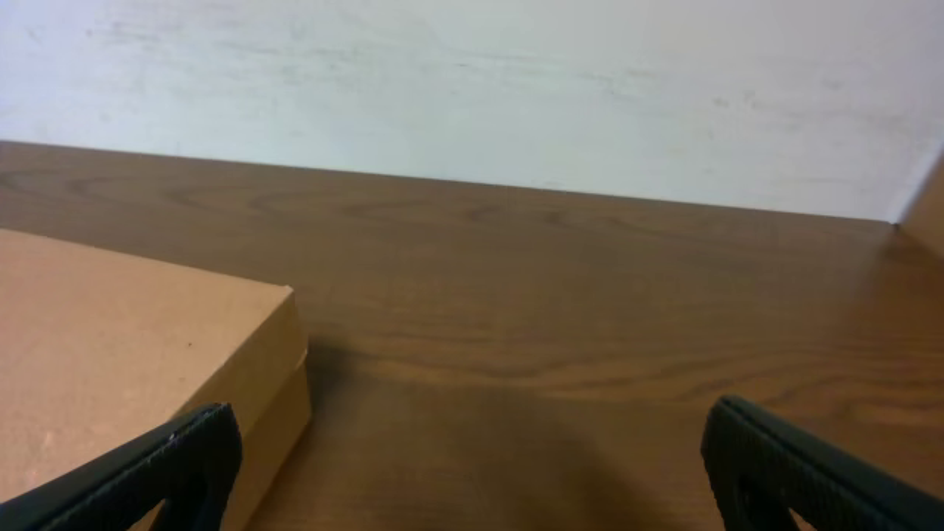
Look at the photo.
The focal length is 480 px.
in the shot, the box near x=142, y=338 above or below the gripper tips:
above
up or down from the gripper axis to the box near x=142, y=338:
down
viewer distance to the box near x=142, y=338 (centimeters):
20.0
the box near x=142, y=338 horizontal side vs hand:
left
